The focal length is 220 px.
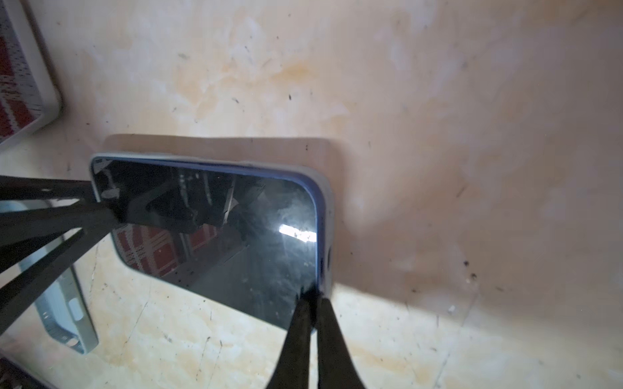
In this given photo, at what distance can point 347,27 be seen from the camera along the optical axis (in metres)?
0.078

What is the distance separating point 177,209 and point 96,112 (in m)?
0.085

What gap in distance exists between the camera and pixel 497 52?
0.066 meters

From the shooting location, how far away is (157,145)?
126mm

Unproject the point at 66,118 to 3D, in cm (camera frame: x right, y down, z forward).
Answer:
(-16.1, -4.7, 14.8)

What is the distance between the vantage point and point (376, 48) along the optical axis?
0.077 metres

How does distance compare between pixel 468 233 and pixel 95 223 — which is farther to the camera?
pixel 95 223

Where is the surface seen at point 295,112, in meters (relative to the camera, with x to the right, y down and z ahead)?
(-0.007, -0.032, 0.093)

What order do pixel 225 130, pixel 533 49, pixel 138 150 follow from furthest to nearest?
pixel 138 150, pixel 225 130, pixel 533 49

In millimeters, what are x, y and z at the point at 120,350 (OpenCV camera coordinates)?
(-179, 136, 214)

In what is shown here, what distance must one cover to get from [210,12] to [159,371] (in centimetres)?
25.5

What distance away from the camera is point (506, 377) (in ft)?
0.303

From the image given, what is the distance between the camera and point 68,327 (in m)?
0.241

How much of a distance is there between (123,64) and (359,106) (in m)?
0.128

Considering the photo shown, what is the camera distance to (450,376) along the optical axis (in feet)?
0.332

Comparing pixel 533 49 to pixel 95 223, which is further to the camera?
pixel 95 223

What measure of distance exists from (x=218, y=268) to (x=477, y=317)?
0.118 metres

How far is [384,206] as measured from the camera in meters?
0.091

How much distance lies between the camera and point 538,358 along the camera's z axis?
0.086 m

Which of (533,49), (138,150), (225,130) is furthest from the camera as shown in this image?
(138,150)

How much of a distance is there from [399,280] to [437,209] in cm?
3.4

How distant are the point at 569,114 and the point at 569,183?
0.020 m
